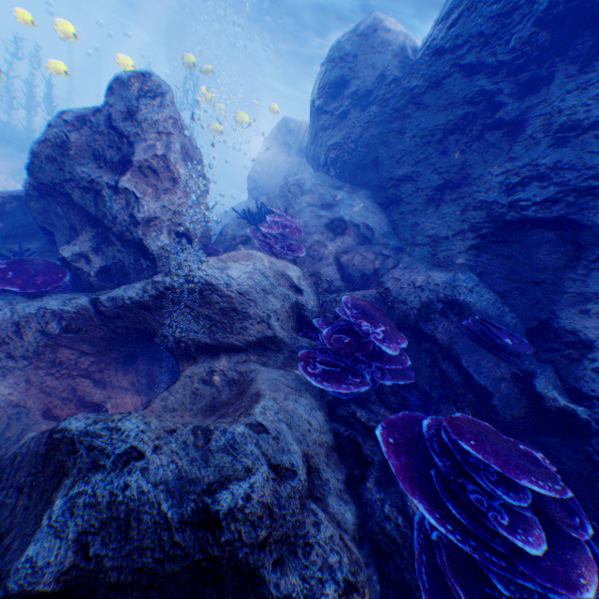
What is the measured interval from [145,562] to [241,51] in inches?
1533

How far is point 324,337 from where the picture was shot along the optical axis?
381 cm

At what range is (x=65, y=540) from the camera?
165 cm

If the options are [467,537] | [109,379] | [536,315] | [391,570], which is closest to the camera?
[467,537]

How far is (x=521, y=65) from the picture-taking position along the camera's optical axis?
4473mm

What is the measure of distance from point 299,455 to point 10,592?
1.77 meters

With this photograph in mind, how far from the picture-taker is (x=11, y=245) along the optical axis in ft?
18.6

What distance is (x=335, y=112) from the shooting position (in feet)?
24.0

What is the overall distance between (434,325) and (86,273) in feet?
18.0

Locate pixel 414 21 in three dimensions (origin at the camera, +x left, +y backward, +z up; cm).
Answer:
(-553, -1444, 1338)

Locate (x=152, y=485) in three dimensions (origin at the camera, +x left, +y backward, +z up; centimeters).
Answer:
(92, -187, -116)

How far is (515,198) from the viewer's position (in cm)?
411

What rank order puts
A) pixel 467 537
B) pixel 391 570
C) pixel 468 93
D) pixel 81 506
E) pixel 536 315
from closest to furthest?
pixel 81 506, pixel 467 537, pixel 391 570, pixel 536 315, pixel 468 93

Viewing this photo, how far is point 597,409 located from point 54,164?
7.51m

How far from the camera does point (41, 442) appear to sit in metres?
2.31

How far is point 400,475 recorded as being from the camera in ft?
8.87

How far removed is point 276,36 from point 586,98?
2635 cm

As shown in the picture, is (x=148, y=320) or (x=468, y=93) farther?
(x=468, y=93)

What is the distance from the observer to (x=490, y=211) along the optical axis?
446 centimetres

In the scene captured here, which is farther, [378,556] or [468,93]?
[468,93]

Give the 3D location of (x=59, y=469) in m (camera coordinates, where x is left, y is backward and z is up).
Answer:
(1.65, -2.05, -1.17)

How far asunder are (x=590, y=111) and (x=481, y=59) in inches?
75.0

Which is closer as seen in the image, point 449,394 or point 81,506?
point 81,506
